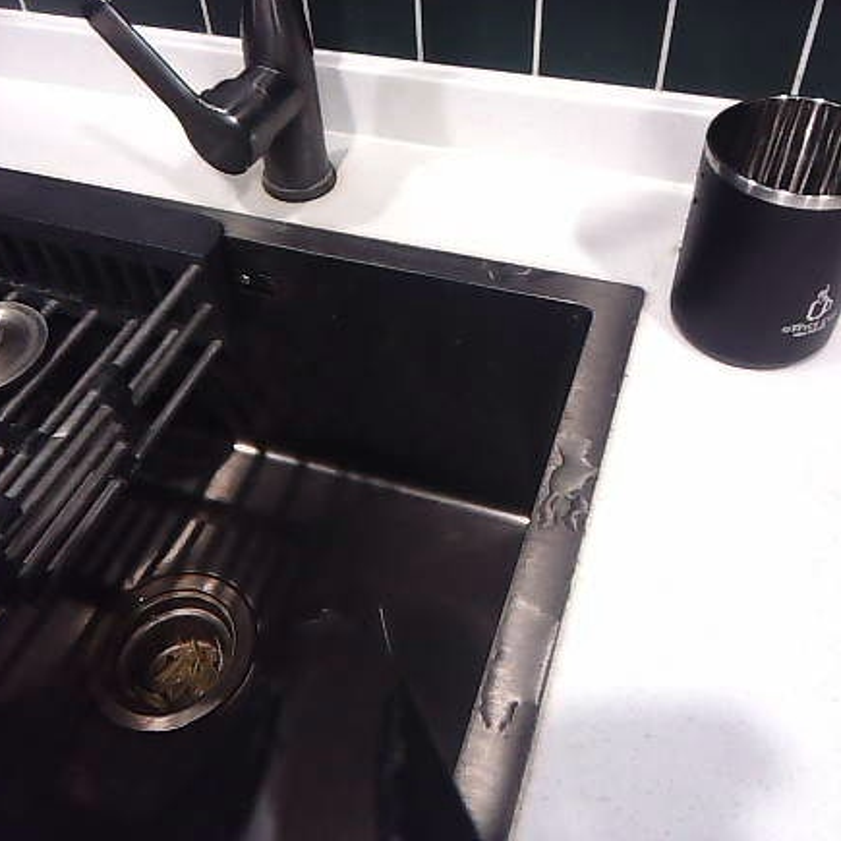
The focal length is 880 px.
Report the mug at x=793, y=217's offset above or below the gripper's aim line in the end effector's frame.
Move the gripper 5.9cm down.
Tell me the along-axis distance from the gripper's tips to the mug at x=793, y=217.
Still 29.9cm.
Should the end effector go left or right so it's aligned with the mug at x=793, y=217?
Right, as far as I can tell.
